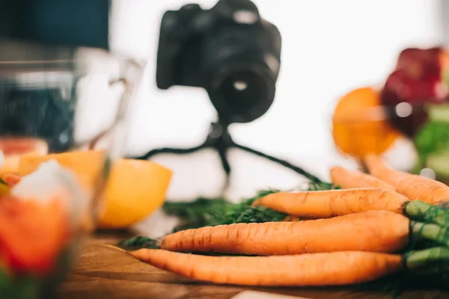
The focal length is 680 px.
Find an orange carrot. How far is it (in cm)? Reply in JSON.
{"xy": [277, 267], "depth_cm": 41.1}
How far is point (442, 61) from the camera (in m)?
0.778
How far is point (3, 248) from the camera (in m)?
0.328
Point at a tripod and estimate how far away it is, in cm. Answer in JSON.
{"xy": [222, 147], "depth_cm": 80.2}
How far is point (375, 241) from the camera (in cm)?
41.2
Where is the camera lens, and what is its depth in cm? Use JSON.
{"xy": [239, 72], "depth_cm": 61.4}
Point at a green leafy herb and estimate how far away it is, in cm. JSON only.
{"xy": [228, 210], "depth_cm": 50.5}
